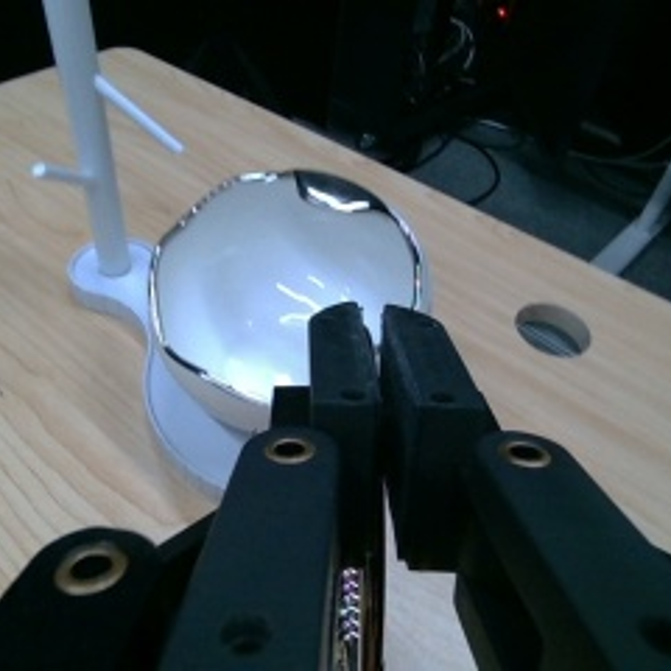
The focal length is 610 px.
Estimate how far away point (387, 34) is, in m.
1.525
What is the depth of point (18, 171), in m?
0.487
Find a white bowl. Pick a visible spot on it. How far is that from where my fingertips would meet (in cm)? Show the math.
Where the fingertips would meet: pixel (368, 370), depth ~ 11.2 cm
White bowl: pixel (289, 244), depth ~ 30.3 cm
Ahead = object depth - fingertip depth = 30.3 - 11.2 = 19.1 cm
Right of the fingertips ~ -2.4 cm
Down from the fingertips ~ -5.1 cm
Straight-line distance = sqrt(ahead**2 + right**2 + down**2) = sqrt(19.1**2 + (-2.4)**2 + (-5.1)**2) = 19.9 cm
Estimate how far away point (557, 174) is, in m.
1.799
